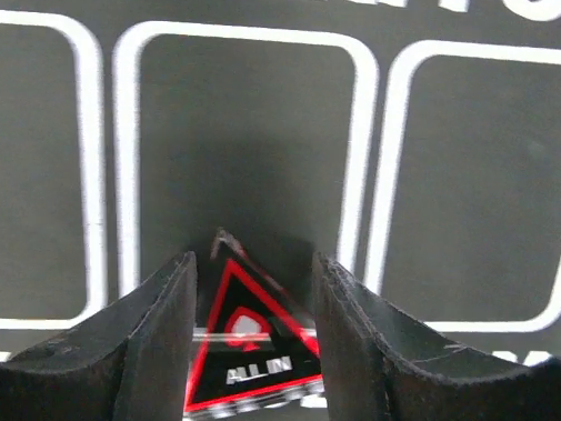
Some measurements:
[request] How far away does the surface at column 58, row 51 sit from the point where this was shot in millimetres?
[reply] 127
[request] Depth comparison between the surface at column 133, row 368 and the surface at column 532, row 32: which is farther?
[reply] surface at column 532, row 32
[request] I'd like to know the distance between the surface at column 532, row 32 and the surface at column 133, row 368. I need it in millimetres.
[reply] 143
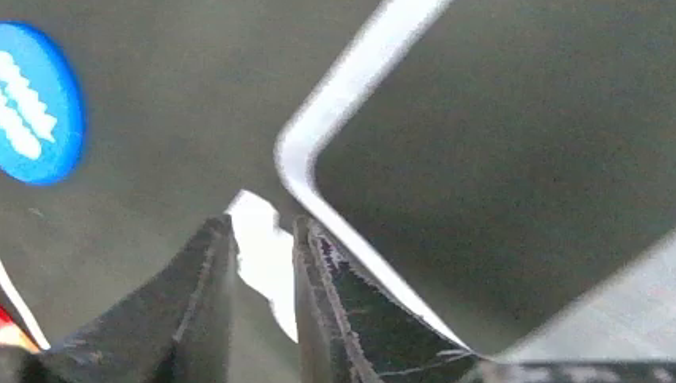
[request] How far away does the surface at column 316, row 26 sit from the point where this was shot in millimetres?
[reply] 145
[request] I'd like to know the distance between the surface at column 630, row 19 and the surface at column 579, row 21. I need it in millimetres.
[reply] 8
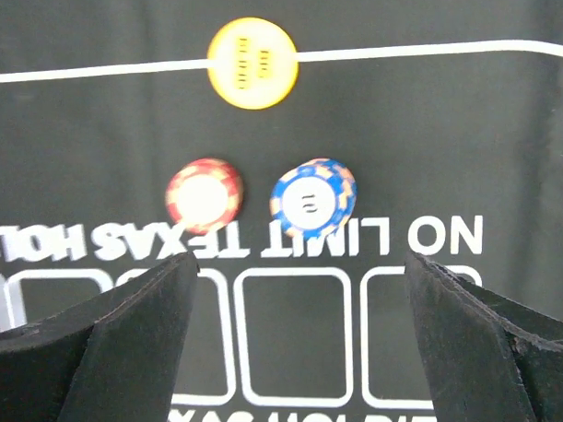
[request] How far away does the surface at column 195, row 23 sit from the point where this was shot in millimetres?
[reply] 231
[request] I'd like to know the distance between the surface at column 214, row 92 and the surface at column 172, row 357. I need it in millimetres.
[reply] 160
